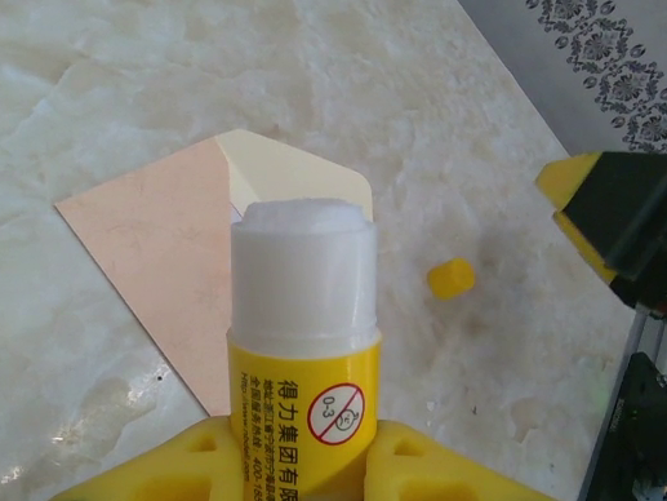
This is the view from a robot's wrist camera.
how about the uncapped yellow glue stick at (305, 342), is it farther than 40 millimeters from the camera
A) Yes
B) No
A
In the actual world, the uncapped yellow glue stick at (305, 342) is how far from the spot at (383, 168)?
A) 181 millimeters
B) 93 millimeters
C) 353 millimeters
C
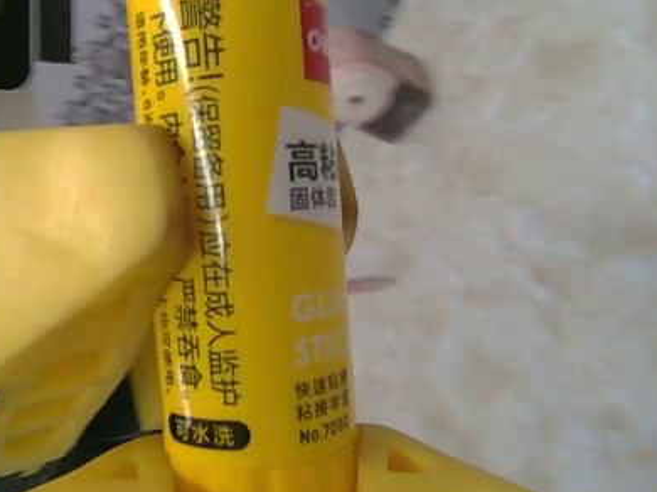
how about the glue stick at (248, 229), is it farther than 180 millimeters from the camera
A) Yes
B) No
B
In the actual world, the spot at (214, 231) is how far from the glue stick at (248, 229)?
4 millimeters
